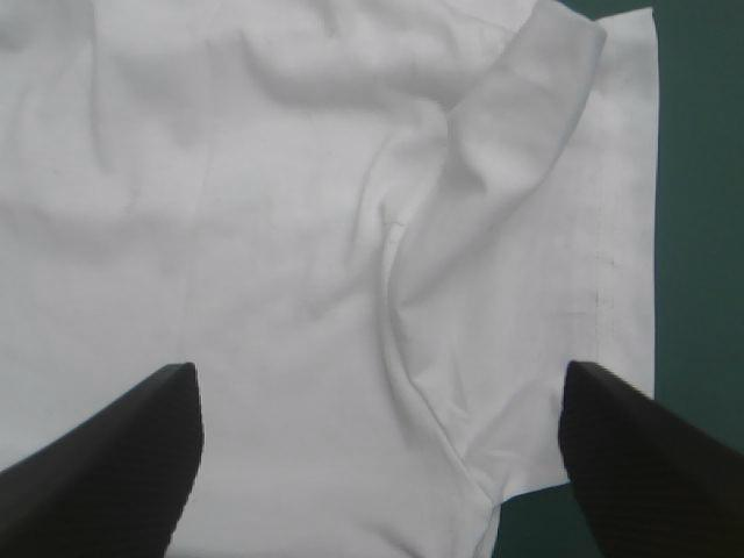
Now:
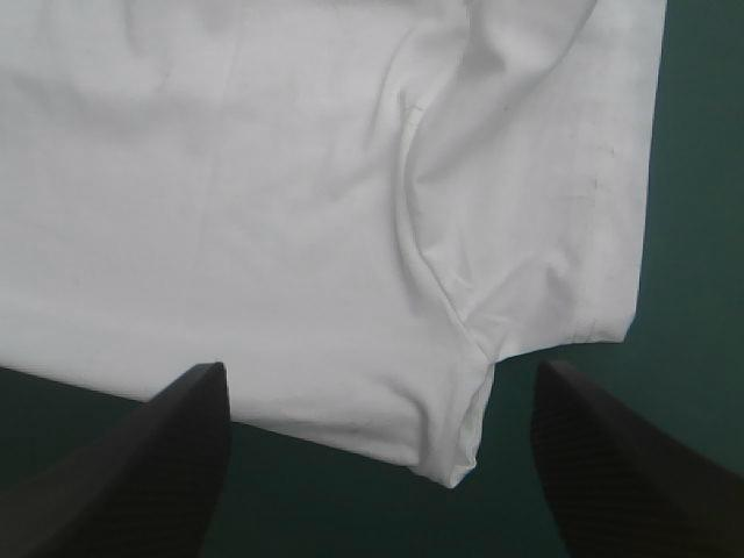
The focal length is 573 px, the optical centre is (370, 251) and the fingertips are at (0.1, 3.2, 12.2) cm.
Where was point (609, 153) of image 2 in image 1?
[610, 265]
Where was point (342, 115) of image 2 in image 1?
[320, 229]
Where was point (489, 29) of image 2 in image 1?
[467, 146]
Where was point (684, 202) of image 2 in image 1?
[696, 317]
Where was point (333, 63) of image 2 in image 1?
[308, 175]
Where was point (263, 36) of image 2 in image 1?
[235, 148]
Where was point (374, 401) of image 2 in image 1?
[367, 554]
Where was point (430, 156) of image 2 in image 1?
[414, 277]
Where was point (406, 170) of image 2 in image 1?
[389, 290]
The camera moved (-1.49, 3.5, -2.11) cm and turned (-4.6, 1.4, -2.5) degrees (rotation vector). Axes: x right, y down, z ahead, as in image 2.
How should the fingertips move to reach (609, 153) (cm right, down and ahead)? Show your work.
In image 1: (610, 265)
Lens distortion: small
Without the rotation = (610, 265) rotated by (4.6, -1.4, 2.5) degrees = (594, 229)
Parallax in y = 229 - 153 = 76 px
Pixels from centre = 229 - 251 = -22 px
Depth = (focal length × move down - pixels from centre × move ahead) / parallax = (573 × 3.5 - (-22) × (-2.11)) / 76 = (2005.5 - 46.42) / 76 = 1959.08 / 76 = 25.8 cm
Right of the camera = (x - centre x) × depth / focal length = (609 - 370) × 25.8 / 573 = 10.8 cm
Down from the camera = (y - centre y) × depth / focal length = (153 - 251) × 25.8 / 573 = -4.4 cm
Offset = (right, down, depth) - fingertips = (10.8, -4.4, 25.8) - (0.1, 3.2, 12.2) = (10.7, -7.6, 13.6) cm
Between the fingers? no
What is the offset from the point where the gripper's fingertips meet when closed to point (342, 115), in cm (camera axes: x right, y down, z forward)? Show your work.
In image 1: (320, 229)
Lens distortion: small
Without the rotation = (320, 229) rotated by (4.6, -1.4, 2.5) degrees = (308, 180)
Parallax in y = 180 - 115 = 65 px
Pixels from centre = 180 - 251 = -71 px
Depth = (focal length × move down - pixels from centre × move ahead) / parallax = (573 × 3.5 - (-71) × (-2.11)) / 65 = (2005.5 - 149.81) / 65 = 1855.69 / 65 = 28.5 cm
Right of the camera = (x - centre x) × depth / focal length = (342 - 370) × 28.5 / 573 = -1.4 cm
Down from the camera = (y - centre y) × depth / focal length = (115 - 251) × 28.5 / 573 = -6.8 cm
Offset = (right, down, depth) - fingertips = (-1.4, -6.8, 28.5) - (0.1, 3.2, 12.2) = (-1.5, -10.0, 16.3) cm
Between the fingers? no
